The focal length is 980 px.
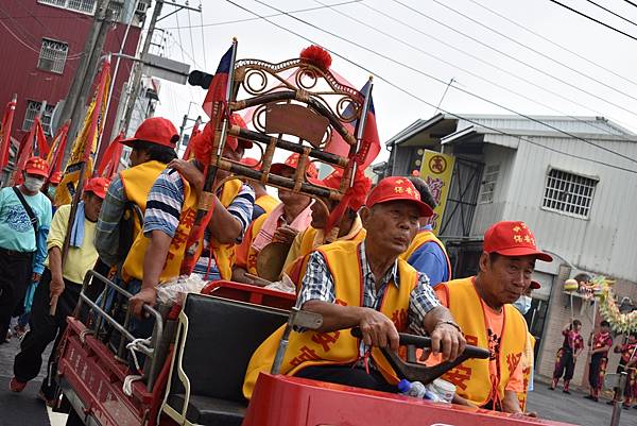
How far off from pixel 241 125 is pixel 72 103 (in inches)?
583

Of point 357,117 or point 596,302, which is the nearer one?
point 357,117

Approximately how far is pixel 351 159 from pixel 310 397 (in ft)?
9.97

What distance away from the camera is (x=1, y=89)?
45.6 metres

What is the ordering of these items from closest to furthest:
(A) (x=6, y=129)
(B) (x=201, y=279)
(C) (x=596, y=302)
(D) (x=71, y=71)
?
(B) (x=201, y=279), (A) (x=6, y=129), (C) (x=596, y=302), (D) (x=71, y=71)

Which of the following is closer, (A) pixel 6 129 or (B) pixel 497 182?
(A) pixel 6 129

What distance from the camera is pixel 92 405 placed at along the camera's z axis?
5.50 metres

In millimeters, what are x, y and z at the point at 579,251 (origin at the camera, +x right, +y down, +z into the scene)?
(8424, 1235, 31531)

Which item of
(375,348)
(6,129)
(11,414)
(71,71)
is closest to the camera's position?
(375,348)

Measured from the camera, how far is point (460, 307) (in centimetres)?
511

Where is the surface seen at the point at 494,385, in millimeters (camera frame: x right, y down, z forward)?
(886, 867, 4918)

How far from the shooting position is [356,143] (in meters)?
6.22

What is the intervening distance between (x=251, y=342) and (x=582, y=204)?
92.6 ft

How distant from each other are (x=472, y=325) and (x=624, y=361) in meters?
20.7

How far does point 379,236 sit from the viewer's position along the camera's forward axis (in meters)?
4.64

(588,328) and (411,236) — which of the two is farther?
(588,328)

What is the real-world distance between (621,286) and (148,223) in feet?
93.5

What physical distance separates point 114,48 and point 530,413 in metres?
44.2

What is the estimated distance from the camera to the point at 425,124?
35.8 meters

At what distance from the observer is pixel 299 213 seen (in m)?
7.70

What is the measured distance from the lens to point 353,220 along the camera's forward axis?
22.0ft

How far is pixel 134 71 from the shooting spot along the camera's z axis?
41.8m

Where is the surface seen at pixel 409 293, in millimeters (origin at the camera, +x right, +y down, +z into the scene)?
(442, 393, 4754)
